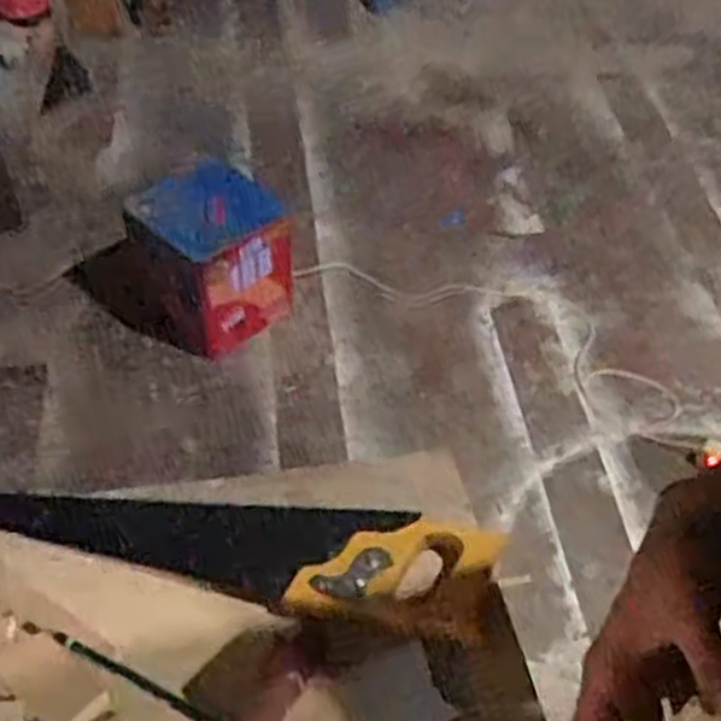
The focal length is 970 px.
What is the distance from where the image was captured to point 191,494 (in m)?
0.783

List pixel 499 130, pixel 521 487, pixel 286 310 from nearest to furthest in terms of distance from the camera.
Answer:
pixel 521 487, pixel 286 310, pixel 499 130

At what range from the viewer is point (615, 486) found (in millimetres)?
1746

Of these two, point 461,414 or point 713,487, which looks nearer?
point 713,487

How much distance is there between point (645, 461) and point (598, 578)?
29.7 centimetres

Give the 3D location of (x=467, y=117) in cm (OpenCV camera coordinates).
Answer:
(27.9, -63.0, 255.0)

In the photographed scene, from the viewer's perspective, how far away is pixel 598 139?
281.4cm

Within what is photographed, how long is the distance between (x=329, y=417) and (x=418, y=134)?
105.3cm

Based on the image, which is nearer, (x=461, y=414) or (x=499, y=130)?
(x=461, y=414)

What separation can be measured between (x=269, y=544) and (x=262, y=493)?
0.181 ft

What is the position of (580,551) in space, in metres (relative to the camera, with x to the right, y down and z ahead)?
(0.379, 0.329, 1.639)

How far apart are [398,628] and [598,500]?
1.127 m

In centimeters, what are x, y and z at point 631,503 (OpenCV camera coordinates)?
(49.4, 26.1, 173.7)

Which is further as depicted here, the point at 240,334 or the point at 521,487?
the point at 240,334

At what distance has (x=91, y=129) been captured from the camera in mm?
2615

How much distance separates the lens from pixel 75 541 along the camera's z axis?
2.447 feet

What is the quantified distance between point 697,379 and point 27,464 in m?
1.307

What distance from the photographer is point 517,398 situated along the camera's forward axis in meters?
1.850

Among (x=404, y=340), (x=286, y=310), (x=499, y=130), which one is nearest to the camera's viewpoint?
(x=404, y=340)

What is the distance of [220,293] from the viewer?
1.988 metres

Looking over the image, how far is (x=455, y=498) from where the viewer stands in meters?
0.756

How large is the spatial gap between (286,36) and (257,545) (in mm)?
2241

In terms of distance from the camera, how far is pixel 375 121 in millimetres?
2503
